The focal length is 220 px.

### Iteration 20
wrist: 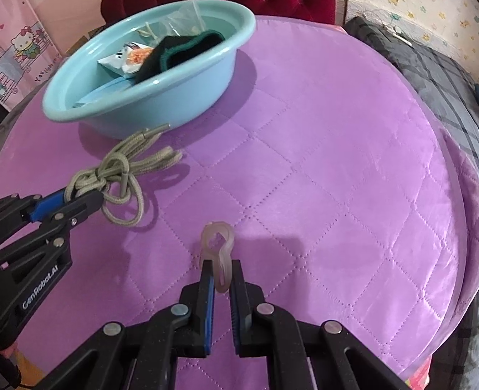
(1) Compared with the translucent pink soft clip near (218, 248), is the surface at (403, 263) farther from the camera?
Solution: yes
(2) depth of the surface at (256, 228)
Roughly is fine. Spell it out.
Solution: eighteen centimetres
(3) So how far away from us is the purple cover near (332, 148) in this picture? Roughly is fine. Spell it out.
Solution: twenty-one centimetres
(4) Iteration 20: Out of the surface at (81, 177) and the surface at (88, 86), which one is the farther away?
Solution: the surface at (88, 86)

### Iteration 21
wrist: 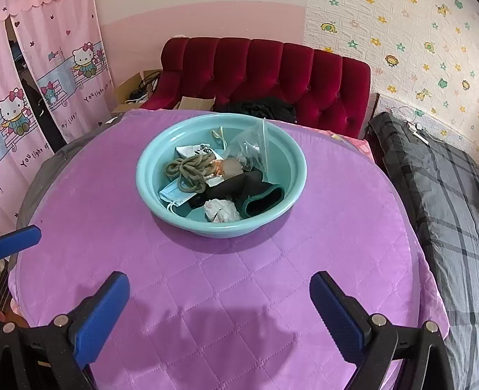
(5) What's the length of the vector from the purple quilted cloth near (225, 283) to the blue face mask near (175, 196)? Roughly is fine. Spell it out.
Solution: sixteen centimetres
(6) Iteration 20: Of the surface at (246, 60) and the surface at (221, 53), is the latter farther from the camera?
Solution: no
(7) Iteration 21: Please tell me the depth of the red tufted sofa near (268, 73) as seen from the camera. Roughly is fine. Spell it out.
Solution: one hundred eight centimetres
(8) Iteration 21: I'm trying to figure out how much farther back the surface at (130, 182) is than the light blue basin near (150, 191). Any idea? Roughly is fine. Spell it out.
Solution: twelve centimetres
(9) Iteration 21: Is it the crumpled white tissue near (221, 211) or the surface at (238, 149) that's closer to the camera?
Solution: the crumpled white tissue near (221, 211)
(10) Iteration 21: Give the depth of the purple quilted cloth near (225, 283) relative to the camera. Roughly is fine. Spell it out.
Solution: thirty centimetres
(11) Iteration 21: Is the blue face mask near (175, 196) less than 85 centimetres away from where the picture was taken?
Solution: yes
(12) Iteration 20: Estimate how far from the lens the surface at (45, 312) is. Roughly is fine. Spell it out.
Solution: fifteen centimetres
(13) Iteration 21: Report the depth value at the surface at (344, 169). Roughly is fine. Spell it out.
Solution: forty-six centimetres
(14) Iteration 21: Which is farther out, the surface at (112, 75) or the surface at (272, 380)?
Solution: the surface at (112, 75)
